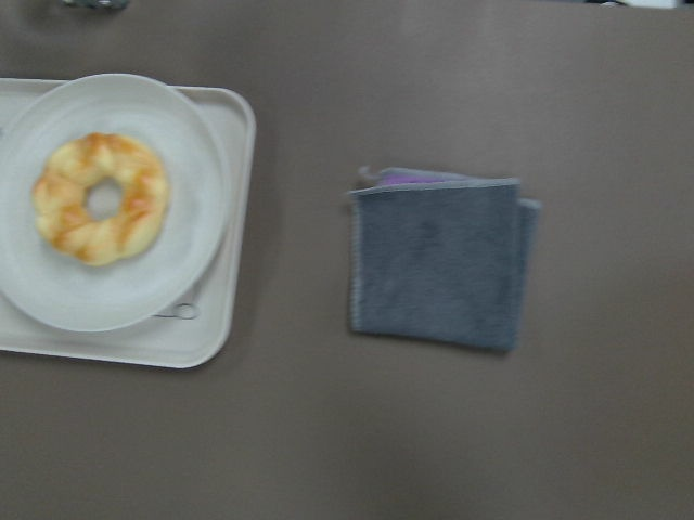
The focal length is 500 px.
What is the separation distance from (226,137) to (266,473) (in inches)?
10.34

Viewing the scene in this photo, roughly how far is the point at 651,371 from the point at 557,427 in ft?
0.26

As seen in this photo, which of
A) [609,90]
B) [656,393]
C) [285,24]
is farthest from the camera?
[285,24]

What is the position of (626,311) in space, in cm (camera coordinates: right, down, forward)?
(20.3, 3.9, 36.6)

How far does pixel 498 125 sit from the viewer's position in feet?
1.28

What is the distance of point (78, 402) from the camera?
0.39 metres

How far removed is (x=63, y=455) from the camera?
38.7 centimetres

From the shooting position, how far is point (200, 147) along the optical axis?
0.40 m

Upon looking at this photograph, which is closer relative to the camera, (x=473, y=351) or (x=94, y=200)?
(x=473, y=351)

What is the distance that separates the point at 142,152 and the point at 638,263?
0.38m

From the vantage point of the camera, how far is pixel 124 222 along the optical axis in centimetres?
38.1

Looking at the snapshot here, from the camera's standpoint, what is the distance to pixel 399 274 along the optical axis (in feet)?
1.24

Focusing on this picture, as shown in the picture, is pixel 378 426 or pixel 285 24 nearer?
pixel 378 426

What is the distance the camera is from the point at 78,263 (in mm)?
399

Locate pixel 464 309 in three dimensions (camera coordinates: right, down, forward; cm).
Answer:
(8.6, 3.8, 37.1)

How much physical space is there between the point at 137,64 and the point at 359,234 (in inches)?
9.39

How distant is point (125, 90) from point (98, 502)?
32.0 cm

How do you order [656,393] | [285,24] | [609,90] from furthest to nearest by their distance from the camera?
[285,24]
[609,90]
[656,393]

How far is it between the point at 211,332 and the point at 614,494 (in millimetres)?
315

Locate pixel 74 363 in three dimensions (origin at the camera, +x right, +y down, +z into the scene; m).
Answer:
(-0.216, 0.083, 0.395)

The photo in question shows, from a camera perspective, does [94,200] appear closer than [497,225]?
No

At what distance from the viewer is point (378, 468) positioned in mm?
367

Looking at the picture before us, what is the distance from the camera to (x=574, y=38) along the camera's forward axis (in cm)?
39.2
